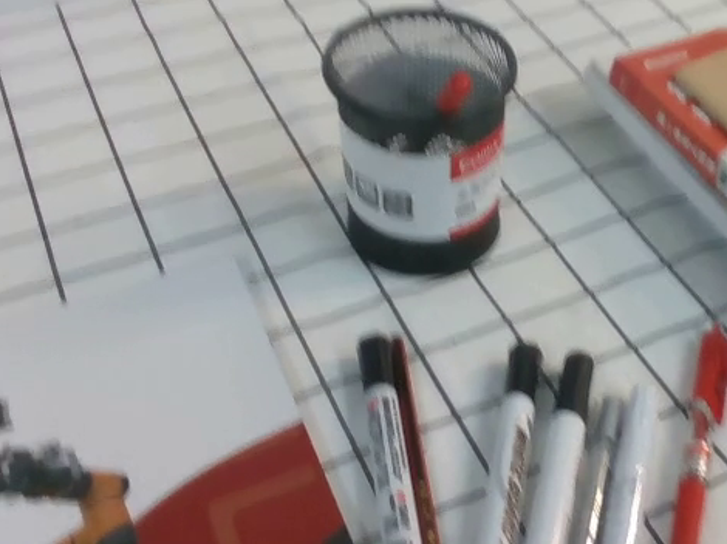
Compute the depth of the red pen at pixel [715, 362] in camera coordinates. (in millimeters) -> 438 mm
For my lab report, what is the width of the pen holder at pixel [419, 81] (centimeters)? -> 7.5 cm
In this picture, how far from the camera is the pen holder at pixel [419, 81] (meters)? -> 0.486 m
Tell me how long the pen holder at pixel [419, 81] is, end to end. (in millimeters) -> 130 mm
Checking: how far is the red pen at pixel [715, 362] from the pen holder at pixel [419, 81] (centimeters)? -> 20.6 cm
